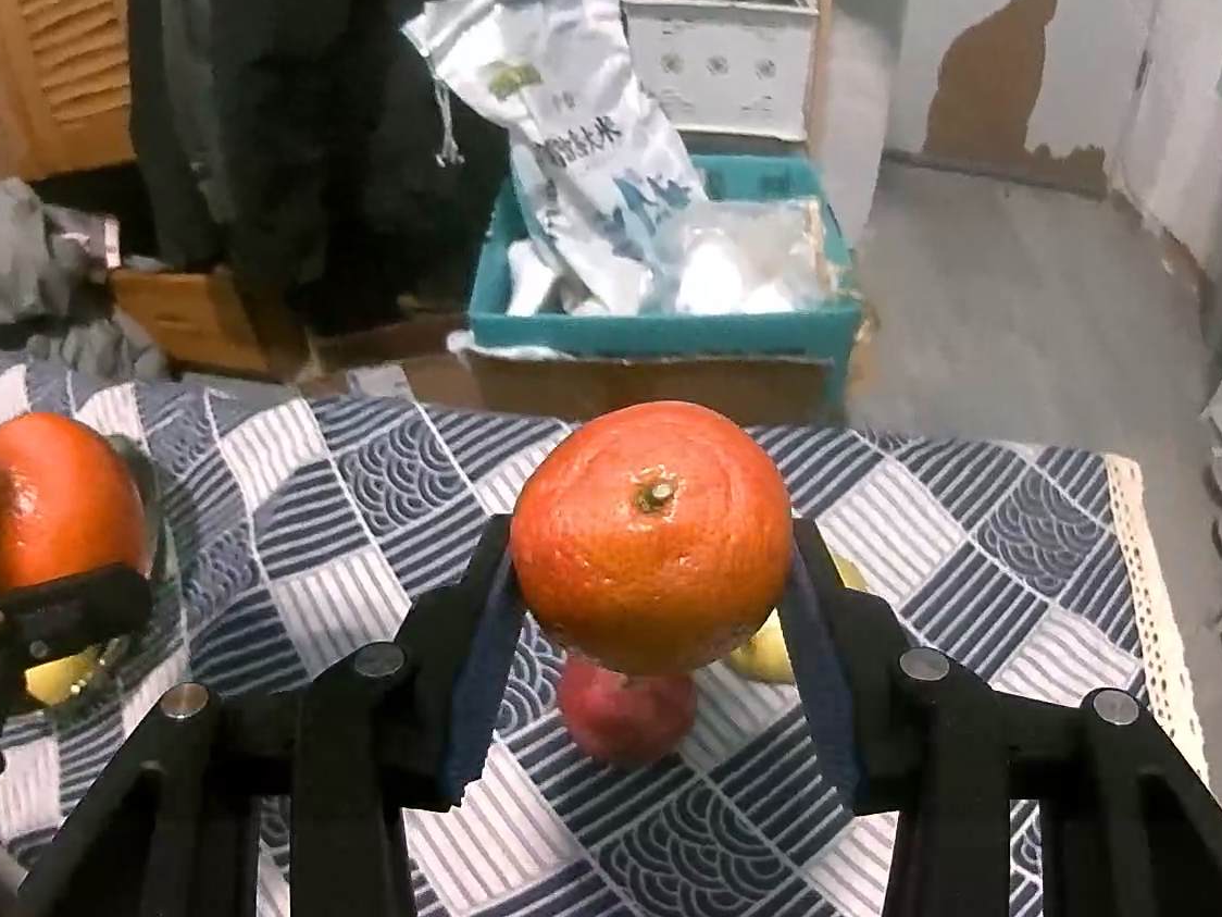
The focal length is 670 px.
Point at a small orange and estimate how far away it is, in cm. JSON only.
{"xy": [651, 535], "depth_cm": 9.2}
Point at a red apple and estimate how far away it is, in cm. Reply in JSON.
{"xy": [626, 721], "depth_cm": 27.5}
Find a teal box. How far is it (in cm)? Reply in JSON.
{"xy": [820, 334], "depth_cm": 58.1}
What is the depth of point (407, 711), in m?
0.071
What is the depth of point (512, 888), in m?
0.246
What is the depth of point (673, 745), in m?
0.282
